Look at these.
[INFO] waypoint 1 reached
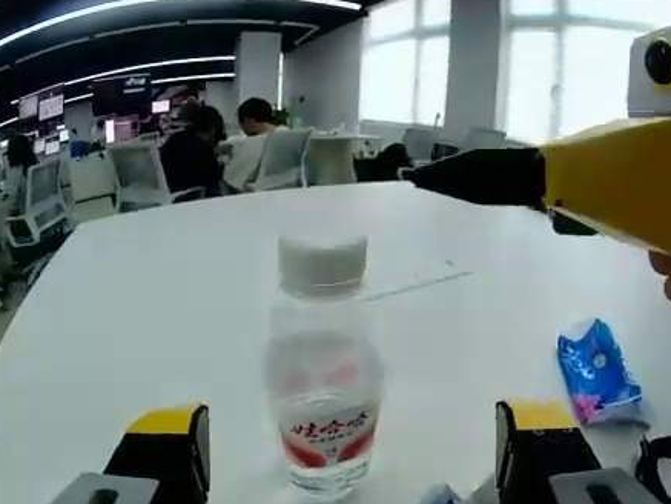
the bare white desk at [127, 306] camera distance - 0.37 m.
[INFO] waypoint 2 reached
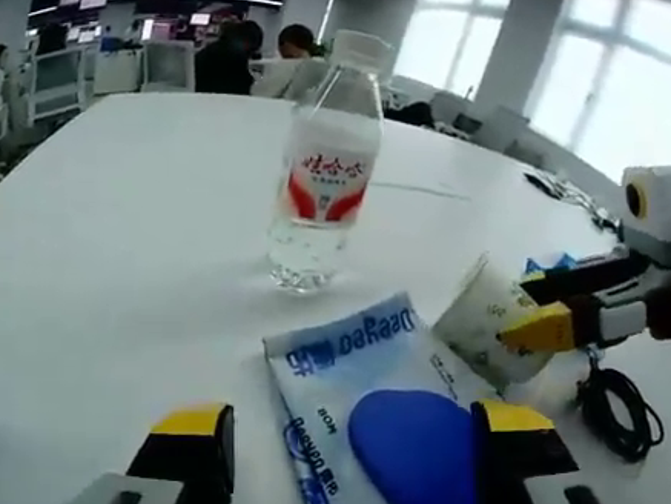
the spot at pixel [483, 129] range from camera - 2.05 m.
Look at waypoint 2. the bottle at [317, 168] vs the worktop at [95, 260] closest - The bottle.
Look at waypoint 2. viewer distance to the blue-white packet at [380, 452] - 0.14 m.
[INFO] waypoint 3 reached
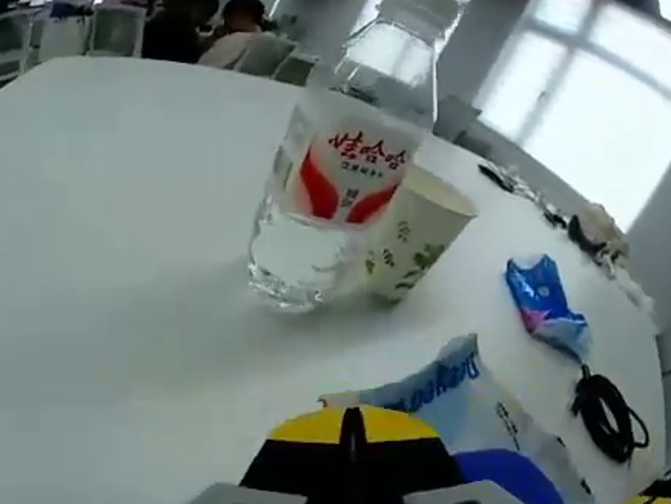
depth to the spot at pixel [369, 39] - 0.11 m.
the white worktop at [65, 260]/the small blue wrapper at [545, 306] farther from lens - The small blue wrapper.
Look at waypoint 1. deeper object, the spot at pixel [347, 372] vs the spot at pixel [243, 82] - The spot at pixel [243, 82].
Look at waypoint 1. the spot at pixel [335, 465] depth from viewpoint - 0.14 m.
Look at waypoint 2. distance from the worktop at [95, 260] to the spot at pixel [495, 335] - 0.29 m.
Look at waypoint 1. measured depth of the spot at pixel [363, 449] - 0.14 m.
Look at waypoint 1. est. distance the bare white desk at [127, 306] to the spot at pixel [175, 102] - 6.33 m.
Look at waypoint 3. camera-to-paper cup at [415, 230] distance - 0.18 m.
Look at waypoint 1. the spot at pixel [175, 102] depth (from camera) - 5.22 m.
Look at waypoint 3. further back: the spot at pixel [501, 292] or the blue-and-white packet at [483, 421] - The spot at pixel [501, 292].
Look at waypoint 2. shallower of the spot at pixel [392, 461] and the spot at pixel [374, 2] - The spot at pixel [392, 461].
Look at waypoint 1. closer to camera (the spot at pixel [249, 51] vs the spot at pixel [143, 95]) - The spot at pixel [143, 95].
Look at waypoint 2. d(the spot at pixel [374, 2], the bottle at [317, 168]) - 5.99 m.
